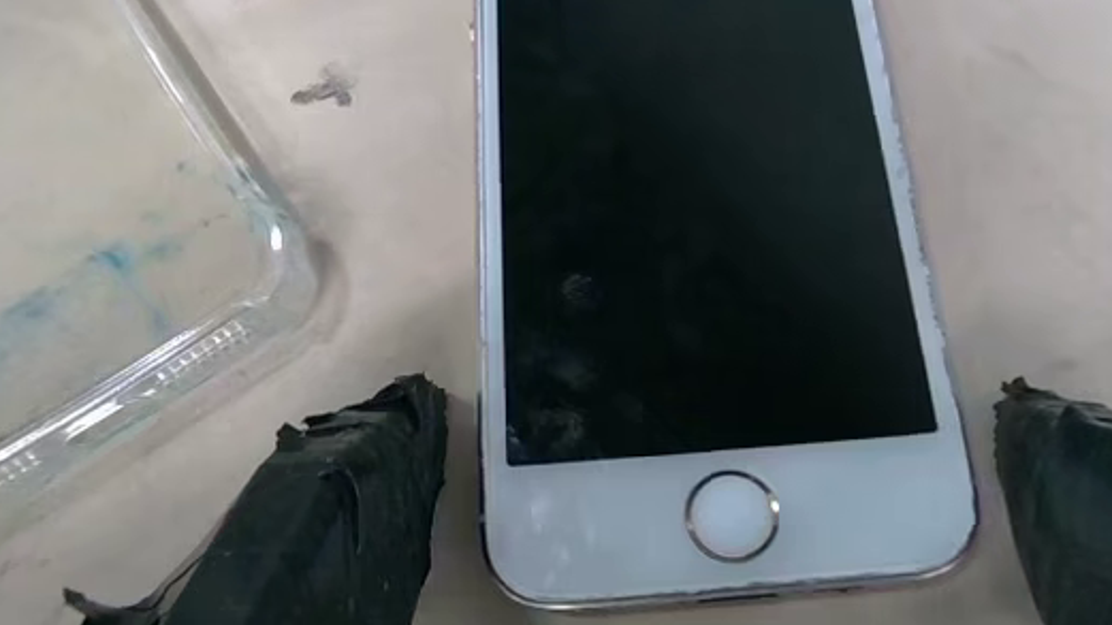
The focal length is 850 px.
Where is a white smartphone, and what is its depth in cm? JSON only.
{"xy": [720, 417], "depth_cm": 9.6}
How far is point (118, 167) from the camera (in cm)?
11.6
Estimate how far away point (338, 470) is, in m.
0.071
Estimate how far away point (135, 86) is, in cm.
12.1
